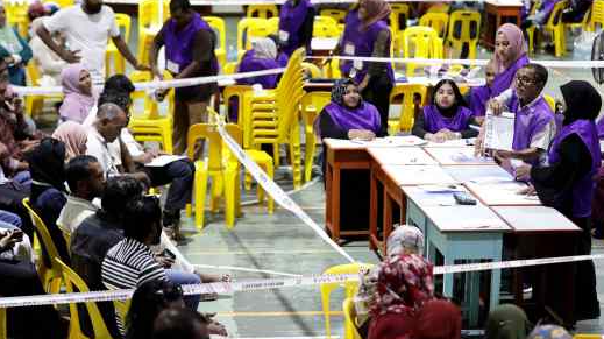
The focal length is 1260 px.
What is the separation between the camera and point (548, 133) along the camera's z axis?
280 inches

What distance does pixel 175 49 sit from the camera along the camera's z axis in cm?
976

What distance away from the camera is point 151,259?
541 cm

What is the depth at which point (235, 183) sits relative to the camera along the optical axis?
8.73 meters

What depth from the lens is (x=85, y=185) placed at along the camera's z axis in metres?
6.09

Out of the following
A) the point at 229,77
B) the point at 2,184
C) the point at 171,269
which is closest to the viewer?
the point at 171,269

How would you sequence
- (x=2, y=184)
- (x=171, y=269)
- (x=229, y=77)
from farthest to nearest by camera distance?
(x=229, y=77), (x=2, y=184), (x=171, y=269)

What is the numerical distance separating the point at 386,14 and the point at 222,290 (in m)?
4.81

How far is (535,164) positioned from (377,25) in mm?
3148

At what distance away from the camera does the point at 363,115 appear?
8693 millimetres

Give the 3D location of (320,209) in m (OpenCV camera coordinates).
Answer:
(0.14, 0.29, 9.17)

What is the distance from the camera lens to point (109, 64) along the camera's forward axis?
43.8 ft

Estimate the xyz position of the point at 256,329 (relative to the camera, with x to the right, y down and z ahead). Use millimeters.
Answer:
(-242, 849, 6708)

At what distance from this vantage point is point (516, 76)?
7202mm

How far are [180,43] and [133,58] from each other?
2.48 ft

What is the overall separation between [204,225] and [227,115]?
206 cm

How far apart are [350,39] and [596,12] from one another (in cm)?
602

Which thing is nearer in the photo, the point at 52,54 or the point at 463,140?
the point at 463,140

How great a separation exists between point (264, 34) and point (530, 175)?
593cm

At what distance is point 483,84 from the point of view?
984cm

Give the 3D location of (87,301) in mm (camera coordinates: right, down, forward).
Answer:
(-933, 573, 5478)
